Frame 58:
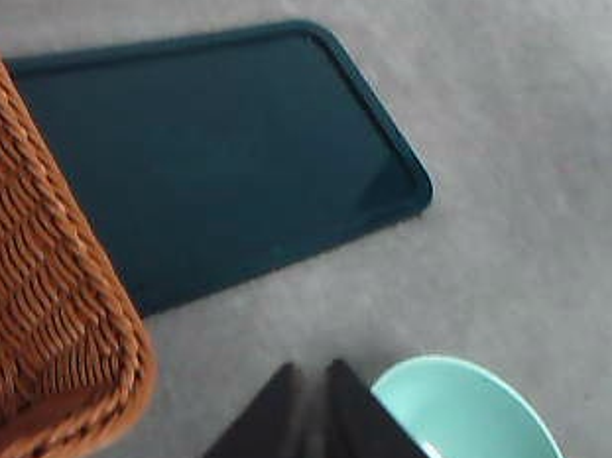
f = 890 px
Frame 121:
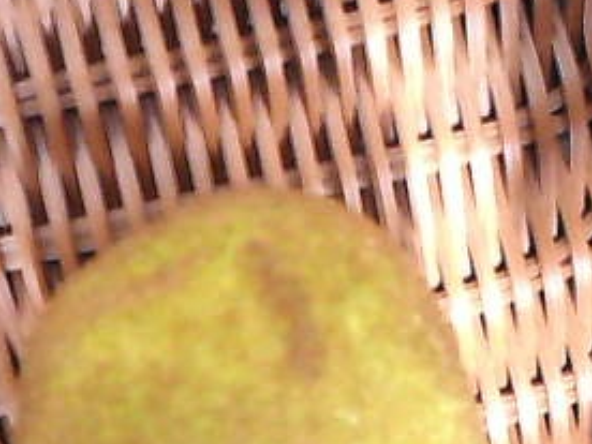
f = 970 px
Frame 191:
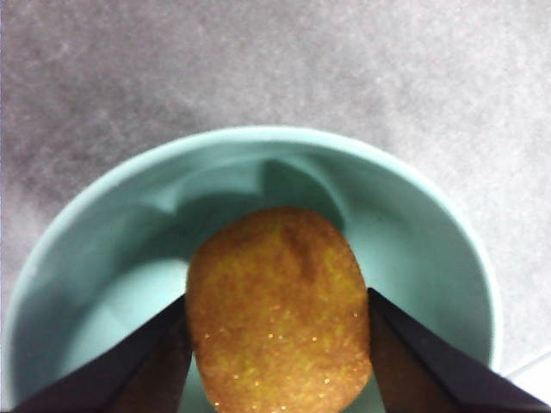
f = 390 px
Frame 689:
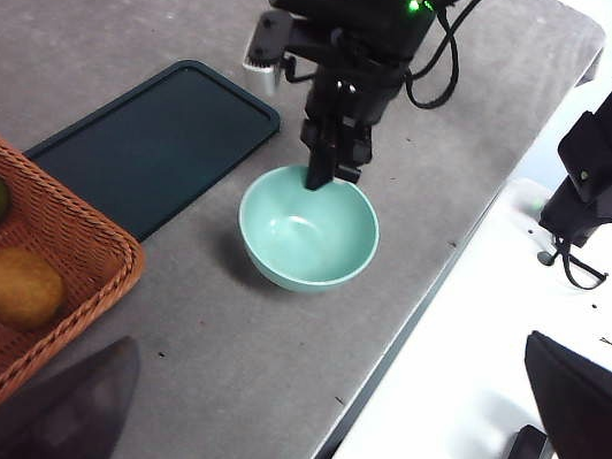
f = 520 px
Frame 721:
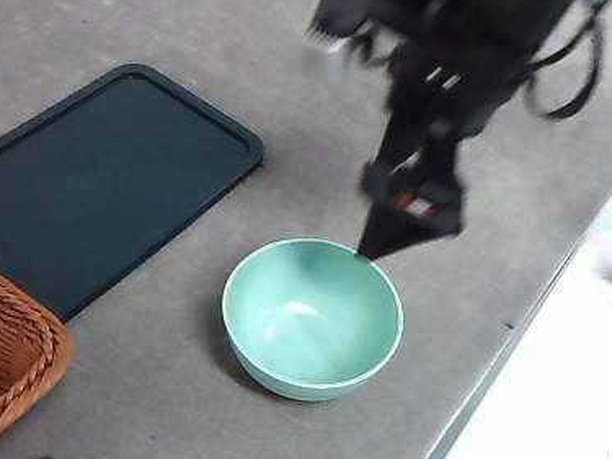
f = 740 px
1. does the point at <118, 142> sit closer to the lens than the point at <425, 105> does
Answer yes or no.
no
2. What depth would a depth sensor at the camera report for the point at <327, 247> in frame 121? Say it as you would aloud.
eleven centimetres
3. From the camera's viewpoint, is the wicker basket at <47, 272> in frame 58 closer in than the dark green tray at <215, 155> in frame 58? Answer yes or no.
yes
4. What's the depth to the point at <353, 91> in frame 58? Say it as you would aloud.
sixty centimetres
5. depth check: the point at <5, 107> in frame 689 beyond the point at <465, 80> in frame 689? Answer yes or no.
no
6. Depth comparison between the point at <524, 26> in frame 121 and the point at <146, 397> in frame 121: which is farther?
the point at <524, 26> in frame 121
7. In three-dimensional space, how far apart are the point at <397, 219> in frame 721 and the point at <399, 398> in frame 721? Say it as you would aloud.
thirteen centimetres
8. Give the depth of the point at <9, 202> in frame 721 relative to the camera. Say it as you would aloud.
fifty-seven centimetres
